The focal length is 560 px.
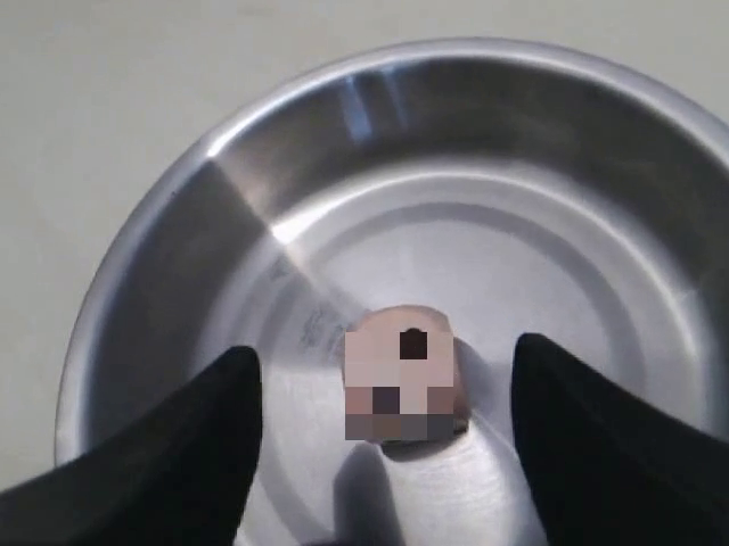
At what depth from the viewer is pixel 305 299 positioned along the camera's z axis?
189 millimetres

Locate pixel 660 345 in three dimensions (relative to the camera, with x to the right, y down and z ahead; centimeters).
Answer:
(8.1, 2.6, 15.4)

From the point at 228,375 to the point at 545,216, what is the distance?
0.121 m

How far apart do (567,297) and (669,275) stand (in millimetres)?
27

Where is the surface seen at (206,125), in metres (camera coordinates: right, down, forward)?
(-0.069, -0.055, 0.247)

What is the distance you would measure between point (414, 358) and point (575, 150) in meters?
0.082

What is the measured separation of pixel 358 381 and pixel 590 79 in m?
0.104

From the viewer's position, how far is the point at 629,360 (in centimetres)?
15.6

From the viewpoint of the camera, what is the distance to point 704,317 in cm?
14.8

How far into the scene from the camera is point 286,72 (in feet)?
0.823

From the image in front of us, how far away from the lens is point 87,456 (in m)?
0.073

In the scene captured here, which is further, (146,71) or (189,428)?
(146,71)

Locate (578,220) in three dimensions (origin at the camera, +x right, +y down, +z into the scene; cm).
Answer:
(6.7, -1.0, 17.7)

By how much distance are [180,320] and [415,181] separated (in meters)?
0.091

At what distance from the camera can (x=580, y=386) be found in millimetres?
92

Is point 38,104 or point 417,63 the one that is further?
point 38,104

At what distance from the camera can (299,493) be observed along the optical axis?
0.529 feet

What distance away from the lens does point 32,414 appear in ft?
0.649

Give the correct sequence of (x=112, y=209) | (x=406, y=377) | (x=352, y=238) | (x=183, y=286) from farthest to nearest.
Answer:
1. (x=112, y=209)
2. (x=352, y=238)
3. (x=183, y=286)
4. (x=406, y=377)

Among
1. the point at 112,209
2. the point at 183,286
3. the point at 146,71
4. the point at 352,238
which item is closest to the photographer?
the point at 183,286

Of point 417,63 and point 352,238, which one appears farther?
point 352,238

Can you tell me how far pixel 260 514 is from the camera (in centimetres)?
15.9

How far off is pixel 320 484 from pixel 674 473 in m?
0.115
